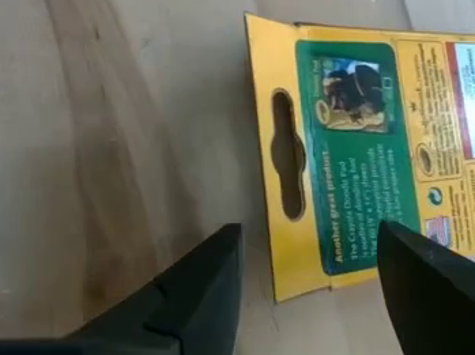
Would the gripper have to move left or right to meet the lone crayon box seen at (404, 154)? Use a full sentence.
The lone crayon box seen at (404, 154) lies to the gripper's right.
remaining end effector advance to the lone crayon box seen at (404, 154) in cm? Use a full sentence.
Projected onto the approach axis, the distance from the fingertips to the lone crayon box seen at (404, 154) comes to 2.4 cm.
